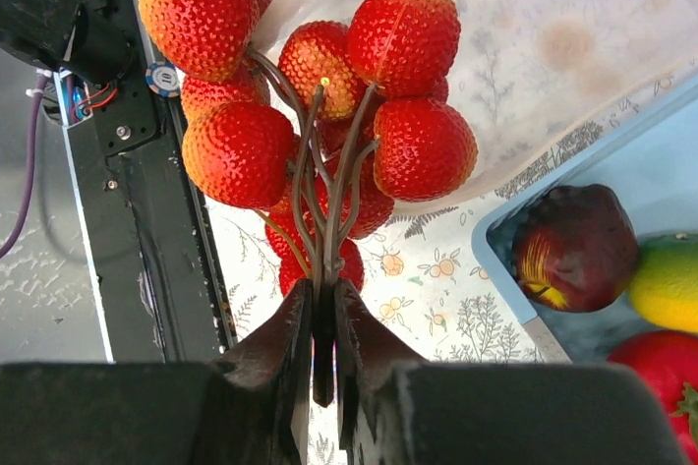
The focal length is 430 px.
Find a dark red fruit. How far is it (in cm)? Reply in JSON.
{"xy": [573, 259], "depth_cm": 25.6}
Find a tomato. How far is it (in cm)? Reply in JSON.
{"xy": [682, 396], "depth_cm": 24.4}
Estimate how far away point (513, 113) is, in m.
0.34
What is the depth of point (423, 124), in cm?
13.8
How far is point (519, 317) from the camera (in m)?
0.25
